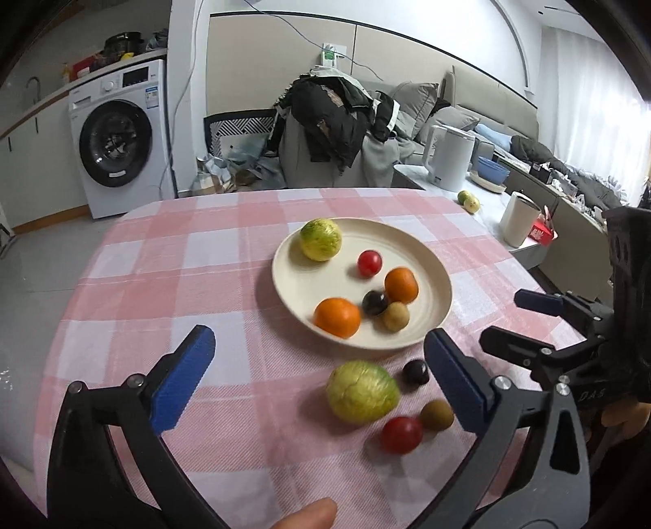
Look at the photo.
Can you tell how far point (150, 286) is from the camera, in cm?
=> I'd say 24.3 cm.
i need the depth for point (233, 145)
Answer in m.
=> 1.578 m.
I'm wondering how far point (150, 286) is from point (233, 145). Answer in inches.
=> roughly 63.4 in
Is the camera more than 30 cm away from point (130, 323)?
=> no
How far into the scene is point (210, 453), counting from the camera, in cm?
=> Its depth is about 12.7 cm.
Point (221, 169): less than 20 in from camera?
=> no
